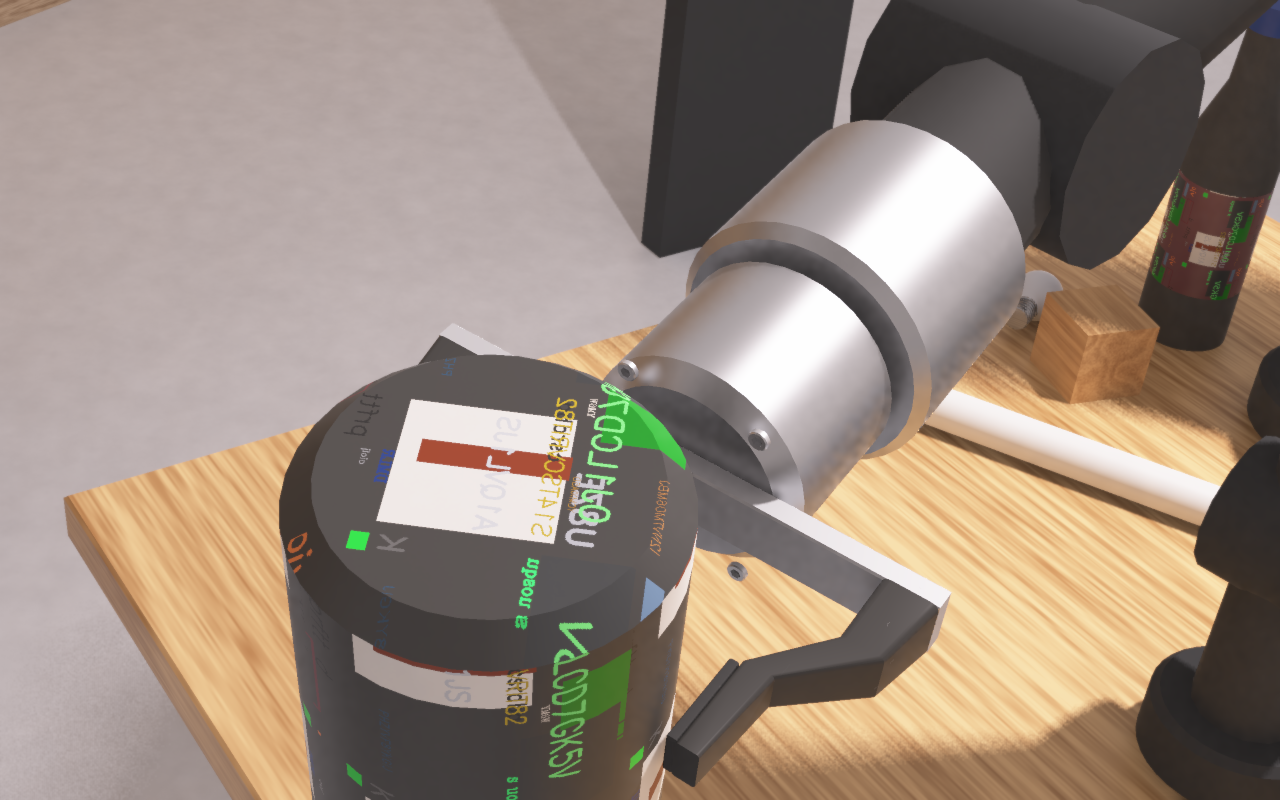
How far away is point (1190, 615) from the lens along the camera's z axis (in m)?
0.950

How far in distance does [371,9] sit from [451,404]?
3.452 m

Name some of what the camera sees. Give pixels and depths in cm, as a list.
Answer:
- bulb (1033, 298): 116.0 cm
- cube (1094, 343): 108.4 cm

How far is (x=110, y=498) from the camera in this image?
3.115ft

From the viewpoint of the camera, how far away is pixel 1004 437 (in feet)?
3.417

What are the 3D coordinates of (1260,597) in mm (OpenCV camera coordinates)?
(274, 87, 787)

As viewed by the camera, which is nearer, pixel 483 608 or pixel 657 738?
pixel 483 608

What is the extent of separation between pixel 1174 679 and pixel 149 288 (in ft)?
6.989

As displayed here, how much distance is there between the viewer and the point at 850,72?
11.815ft

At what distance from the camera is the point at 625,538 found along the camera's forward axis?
306 mm

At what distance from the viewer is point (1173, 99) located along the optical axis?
0.489 metres

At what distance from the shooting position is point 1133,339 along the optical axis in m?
1.093

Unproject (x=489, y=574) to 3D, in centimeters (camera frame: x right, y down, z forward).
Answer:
(-2.5, 2.9, 29.9)

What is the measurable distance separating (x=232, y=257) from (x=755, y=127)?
86.0 cm

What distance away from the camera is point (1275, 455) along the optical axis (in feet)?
2.566

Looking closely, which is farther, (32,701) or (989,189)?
(32,701)

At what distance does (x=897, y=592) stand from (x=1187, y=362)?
0.849 metres

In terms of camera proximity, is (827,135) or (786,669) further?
(827,135)
